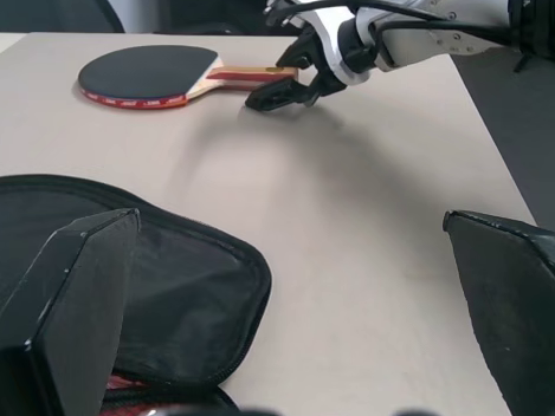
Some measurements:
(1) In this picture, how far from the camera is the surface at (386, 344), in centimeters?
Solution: Roughly 25.8 cm.
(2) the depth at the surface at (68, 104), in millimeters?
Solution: Looks like 494 mm.
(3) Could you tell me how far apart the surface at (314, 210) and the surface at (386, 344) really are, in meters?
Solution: Roughly 0.117 m in a straight line.
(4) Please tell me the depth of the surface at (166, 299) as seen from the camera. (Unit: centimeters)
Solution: That's 26.9 cm.
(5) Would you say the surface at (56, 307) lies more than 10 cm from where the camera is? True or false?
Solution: false
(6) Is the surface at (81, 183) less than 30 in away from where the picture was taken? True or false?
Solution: true
